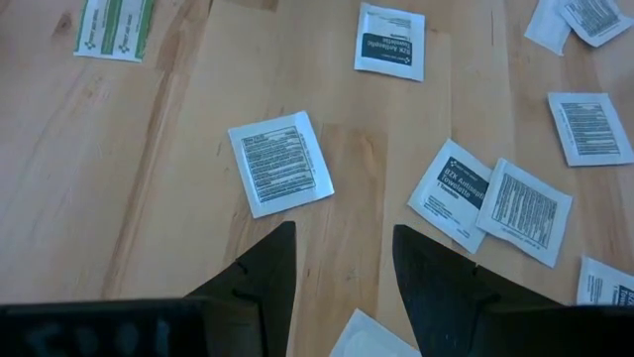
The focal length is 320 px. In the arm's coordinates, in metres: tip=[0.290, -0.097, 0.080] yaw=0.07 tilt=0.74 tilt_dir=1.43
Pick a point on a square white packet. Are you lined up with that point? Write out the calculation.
Square white packet: pixel (448, 196)
Where the gripper would land if lowered vertically: (314, 263)
Offset right in the picture: about 0.083 m
Offset up in the picture: about 0.040 m
Picture right, in the arm's axes = (cos(yaw), sin(yaw)) = (cos(0.07), sin(0.07)) = (0.998, 0.070)
Picture up, in the arm's axes = (-sin(yaw), cos(yaw)) = (-0.070, 0.998)
Move = offset right * picture right + offset up * picture up = 0.083 * (0.998, 0.070) + 0.040 * (-0.070, 0.998) = (0.080, 0.046) m
Goal = tip + move = (0.290, -0.097) + (0.080, 0.046) = (0.370, -0.051) m
Distance to move = sqrt(0.080^2 + 0.046^2) = 0.092 m
Lined up (within 0.02 m)? 0.092 >= 0.02, so no
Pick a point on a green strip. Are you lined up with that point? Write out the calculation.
Green strip: pixel (142, 41)
Where the gripper would land if lowered vertically: (314, 263)
Offset right in the picture: about -0.114 m
Offset up in the picture: about 0.135 m
Picture right, in the arm's axes = (cos(yaw), sin(yaw)) = (cos(0.07), sin(0.07)) = (0.998, 0.070)
Picture up, in the arm's axes = (-sin(yaw), cos(yaw)) = (-0.070, 0.998)
Move = offset right * picture right + offset up * picture up = -0.114 * (0.998, 0.070) + 0.135 * (-0.070, 0.998) = (-0.123, 0.127) m
Goal = tip + move = (0.290, -0.097) + (-0.123, 0.127) = (0.167, 0.030) m
Distance to move = sqrt((-0.123)^2 + 0.127^2) = 0.177 m
Lined up (within 0.02 m)? 0.177 >= 0.02, so no
